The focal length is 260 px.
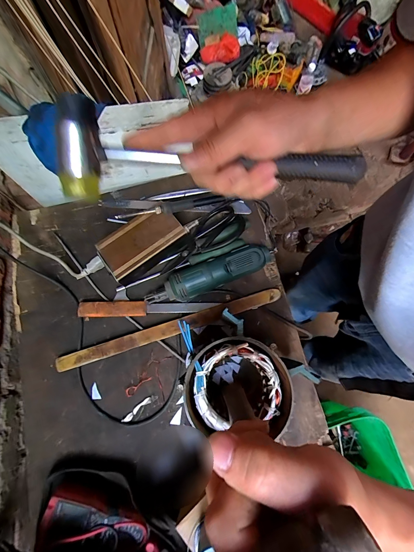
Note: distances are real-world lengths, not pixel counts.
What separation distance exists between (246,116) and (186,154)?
0.185 ft

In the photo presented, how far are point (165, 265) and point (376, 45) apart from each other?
1.302 m

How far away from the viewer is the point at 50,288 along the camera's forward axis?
1.485ft

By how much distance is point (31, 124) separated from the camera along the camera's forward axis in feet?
1.314

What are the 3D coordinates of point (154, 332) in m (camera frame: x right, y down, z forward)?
(-0.087, 0.094, 0.438)

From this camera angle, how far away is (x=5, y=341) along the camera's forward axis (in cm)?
57.3

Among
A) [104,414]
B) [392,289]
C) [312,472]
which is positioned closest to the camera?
[312,472]

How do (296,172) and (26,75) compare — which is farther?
(26,75)

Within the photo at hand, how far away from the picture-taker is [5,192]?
606mm

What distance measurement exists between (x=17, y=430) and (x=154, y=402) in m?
0.384

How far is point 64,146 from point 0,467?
609 mm

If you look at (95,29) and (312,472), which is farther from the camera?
(95,29)

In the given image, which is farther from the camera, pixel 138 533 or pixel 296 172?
pixel 138 533

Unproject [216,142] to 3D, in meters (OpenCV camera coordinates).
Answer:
(0.008, -0.108, 0.212)

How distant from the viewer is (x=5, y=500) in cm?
50.7

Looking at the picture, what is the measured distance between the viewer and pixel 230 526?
0.109 m

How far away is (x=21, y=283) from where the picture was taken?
1.463 ft

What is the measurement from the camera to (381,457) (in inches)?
36.42

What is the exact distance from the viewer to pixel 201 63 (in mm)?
1071

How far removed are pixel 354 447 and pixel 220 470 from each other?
48.20 inches

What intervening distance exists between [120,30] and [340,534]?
839 millimetres

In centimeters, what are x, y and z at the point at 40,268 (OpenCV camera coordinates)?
(-29.6, -1.3, 46.3)

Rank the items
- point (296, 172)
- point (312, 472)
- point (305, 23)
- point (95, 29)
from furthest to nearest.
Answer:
point (305, 23) > point (95, 29) > point (296, 172) > point (312, 472)
